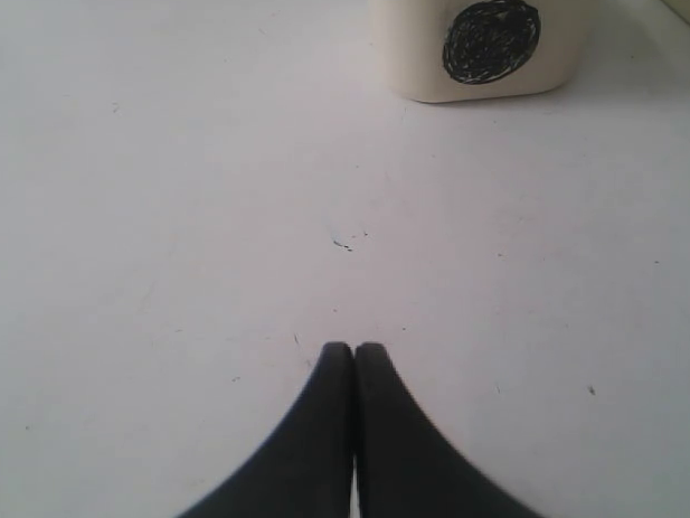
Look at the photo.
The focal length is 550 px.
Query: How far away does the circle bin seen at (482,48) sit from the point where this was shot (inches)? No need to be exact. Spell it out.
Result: Fifteen inches.
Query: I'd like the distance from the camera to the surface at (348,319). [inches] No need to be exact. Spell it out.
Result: Eleven inches.
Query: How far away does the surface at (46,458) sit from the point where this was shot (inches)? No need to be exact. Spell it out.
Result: Nine inches.
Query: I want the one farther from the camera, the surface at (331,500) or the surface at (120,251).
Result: The surface at (120,251).
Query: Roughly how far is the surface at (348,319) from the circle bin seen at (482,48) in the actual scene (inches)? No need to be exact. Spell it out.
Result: Nine inches.
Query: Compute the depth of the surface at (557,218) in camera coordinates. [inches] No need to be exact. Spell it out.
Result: Thirteen inches.
